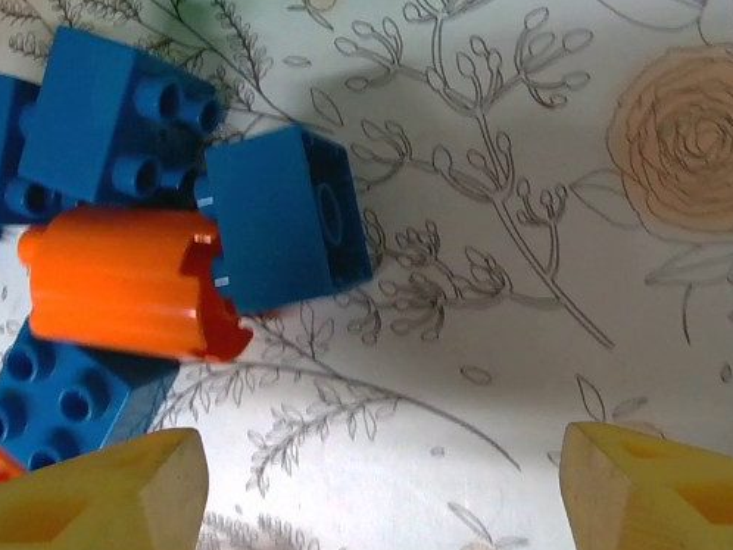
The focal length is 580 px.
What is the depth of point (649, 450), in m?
0.08
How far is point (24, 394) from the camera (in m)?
0.13
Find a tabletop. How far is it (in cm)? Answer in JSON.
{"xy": [726, 58], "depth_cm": 11.5}
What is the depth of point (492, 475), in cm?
12.6
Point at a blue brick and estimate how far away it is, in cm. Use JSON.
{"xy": [277, 236], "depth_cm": 10.3}
